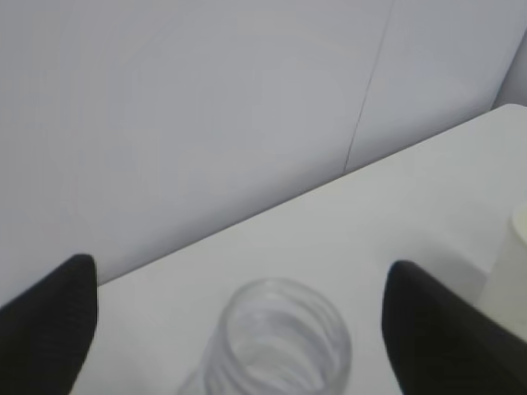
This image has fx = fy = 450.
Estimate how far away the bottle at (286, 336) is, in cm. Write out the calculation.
Real size ≈ 9.3 cm
Opposite edges: (211, 336), (350, 336)
Size in pixels = 350 - 211 = 139 px
Depth = focal length × real size / size in pixels = 450 × 9.3 / 139 = 30.1 cm
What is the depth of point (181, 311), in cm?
30.6
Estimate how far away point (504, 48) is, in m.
0.673
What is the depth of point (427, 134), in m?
0.641
